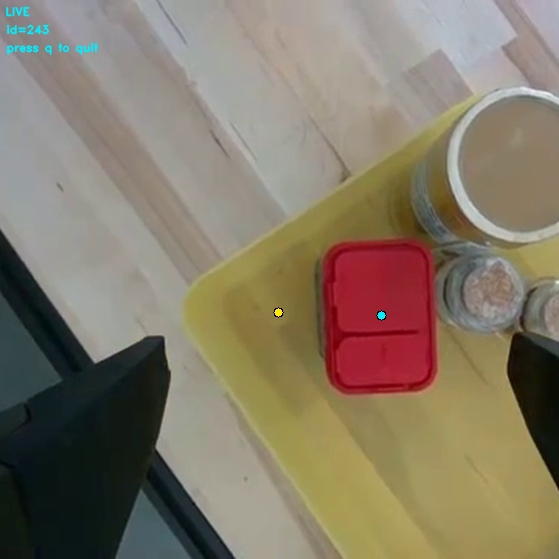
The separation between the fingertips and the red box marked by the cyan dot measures 0.108 m.
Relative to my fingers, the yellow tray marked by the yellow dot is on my left.
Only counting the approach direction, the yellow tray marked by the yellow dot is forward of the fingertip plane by 0.174 m.
